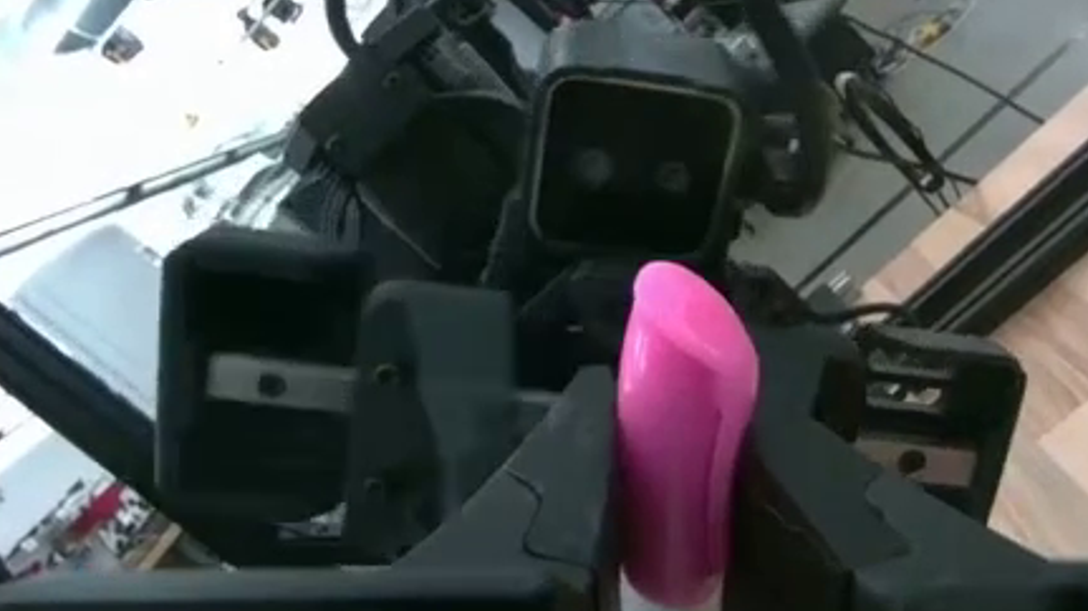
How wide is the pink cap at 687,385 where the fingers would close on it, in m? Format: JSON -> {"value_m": 0.012}
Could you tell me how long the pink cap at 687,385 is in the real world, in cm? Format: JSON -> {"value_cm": 3.4}
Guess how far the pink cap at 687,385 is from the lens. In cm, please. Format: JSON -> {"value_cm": 7.8}
